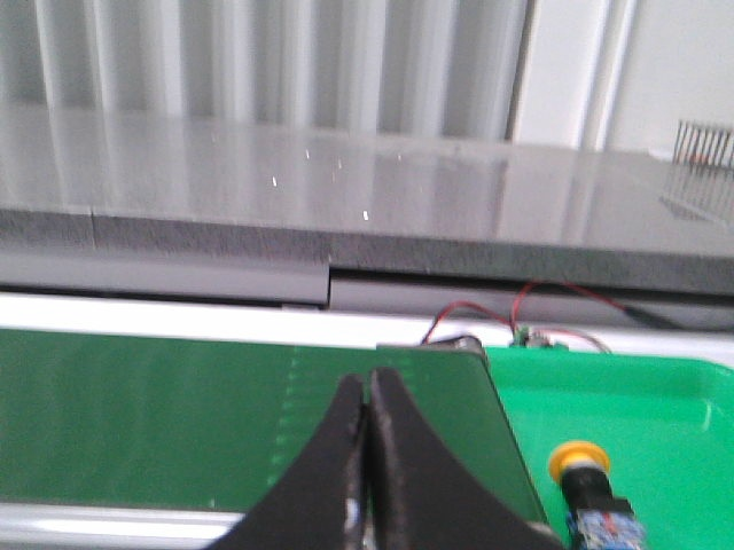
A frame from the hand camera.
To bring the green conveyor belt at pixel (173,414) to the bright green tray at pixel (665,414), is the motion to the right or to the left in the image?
Right
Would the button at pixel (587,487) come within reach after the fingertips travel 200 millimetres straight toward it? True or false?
False
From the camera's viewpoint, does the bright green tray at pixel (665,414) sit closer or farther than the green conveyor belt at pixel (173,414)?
Farther
